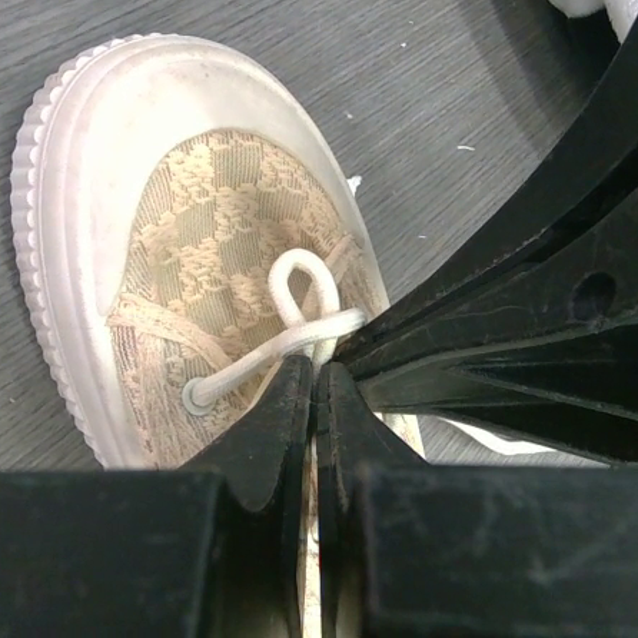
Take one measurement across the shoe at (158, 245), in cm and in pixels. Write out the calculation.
Real size: about 8.8 cm
Endpoints: (28, 306), (336, 164)
Size in the image = sqrt((336 - 28)^2 + (306 - 164)^2) = 339 px
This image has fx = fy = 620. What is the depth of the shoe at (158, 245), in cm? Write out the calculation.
Depth = focal length * real size / size in the image = 620 * 8.8 / 339 = 16.1 cm
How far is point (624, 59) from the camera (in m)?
0.10
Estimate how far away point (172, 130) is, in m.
0.14
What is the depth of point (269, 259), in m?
0.18
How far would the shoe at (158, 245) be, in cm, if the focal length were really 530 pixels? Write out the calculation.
Depth = focal length * real size / size in the image = 530 * 8.8 / 339 = 13.8 cm
